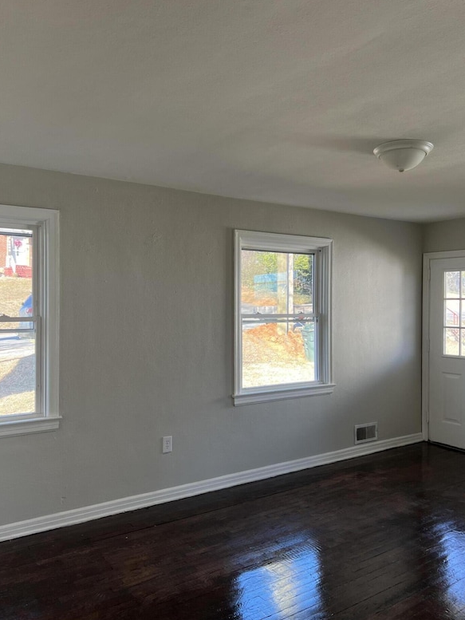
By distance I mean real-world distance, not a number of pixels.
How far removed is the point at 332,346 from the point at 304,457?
1046mm

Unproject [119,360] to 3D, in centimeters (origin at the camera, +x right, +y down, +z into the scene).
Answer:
(-81, 36, 362)

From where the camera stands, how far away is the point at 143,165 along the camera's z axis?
10.6 ft

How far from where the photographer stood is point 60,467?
3390mm

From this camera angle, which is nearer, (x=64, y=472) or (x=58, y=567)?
(x=58, y=567)

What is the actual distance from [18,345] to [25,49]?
2088mm

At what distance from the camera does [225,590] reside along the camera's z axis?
2.61 meters

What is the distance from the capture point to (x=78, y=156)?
3010 mm

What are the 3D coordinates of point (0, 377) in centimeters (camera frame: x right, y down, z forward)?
(-149, 43, 326)

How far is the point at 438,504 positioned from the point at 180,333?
2.28 m

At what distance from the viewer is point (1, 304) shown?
3.28 metres

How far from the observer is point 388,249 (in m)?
5.21

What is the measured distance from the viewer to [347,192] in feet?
13.1

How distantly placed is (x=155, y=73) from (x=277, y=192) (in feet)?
7.10

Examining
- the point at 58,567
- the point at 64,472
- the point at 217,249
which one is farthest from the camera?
the point at 217,249

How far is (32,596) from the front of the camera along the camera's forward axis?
2558 mm

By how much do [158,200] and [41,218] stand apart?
0.86 meters

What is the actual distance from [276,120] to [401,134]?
0.68 meters

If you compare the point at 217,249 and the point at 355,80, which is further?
the point at 217,249

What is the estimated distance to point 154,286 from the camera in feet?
12.4

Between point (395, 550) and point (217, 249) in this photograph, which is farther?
point (217, 249)

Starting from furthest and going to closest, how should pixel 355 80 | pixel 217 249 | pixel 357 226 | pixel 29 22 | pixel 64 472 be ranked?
1. pixel 357 226
2. pixel 217 249
3. pixel 64 472
4. pixel 355 80
5. pixel 29 22

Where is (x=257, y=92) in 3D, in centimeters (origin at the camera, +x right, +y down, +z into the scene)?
(10, -89, 209)
